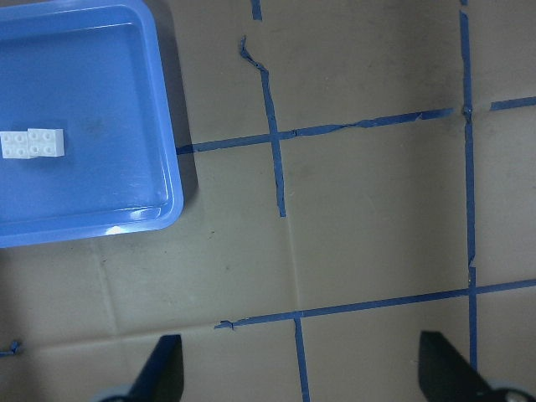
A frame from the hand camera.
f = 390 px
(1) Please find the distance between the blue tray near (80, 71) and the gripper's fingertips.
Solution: approx 43.3 cm
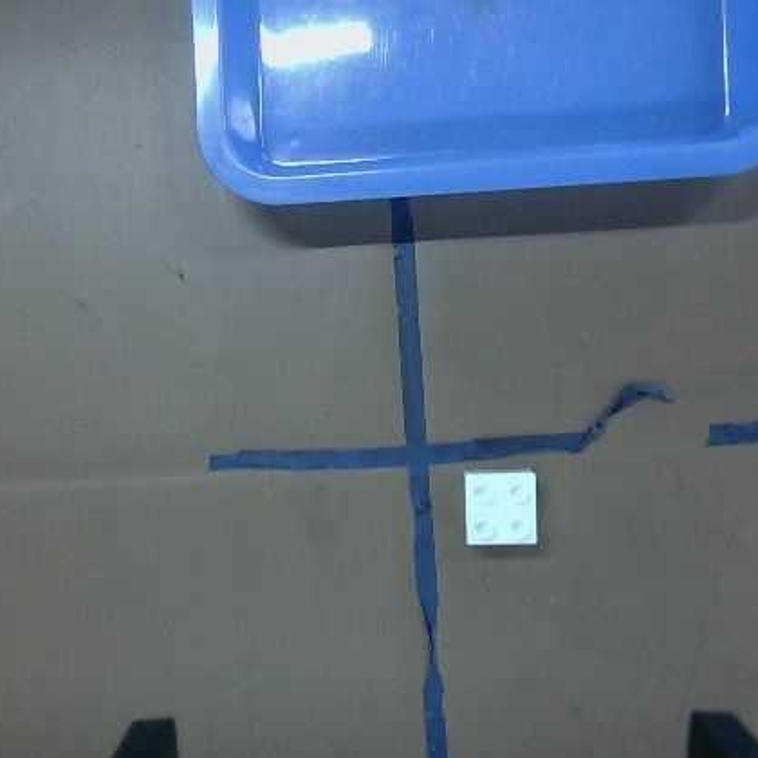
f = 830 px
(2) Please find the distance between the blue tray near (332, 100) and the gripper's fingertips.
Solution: approx 32.5 cm
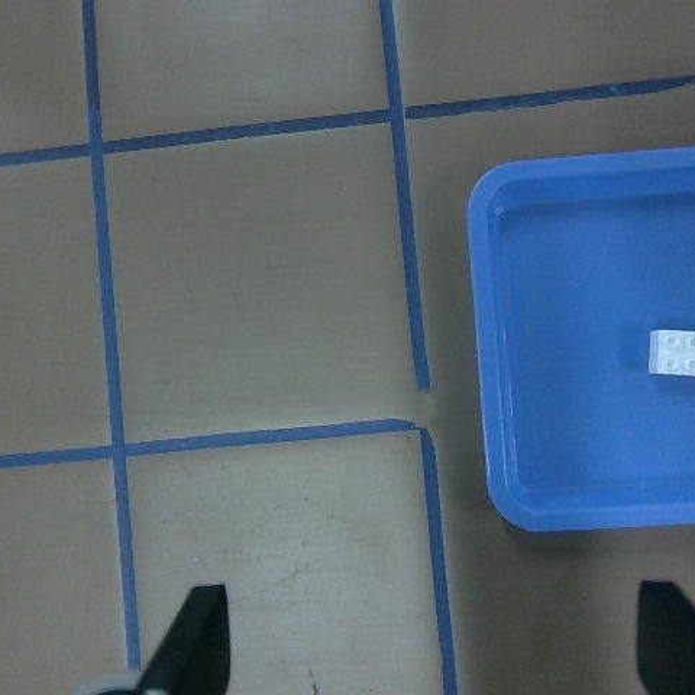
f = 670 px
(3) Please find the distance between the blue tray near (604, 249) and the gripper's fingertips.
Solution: approx 40.3 cm
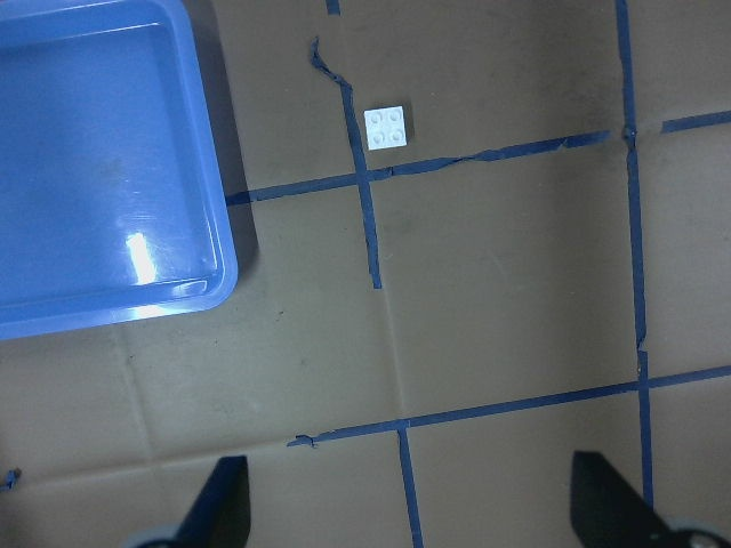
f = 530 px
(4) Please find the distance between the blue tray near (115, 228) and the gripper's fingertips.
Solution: approx 40.2 cm
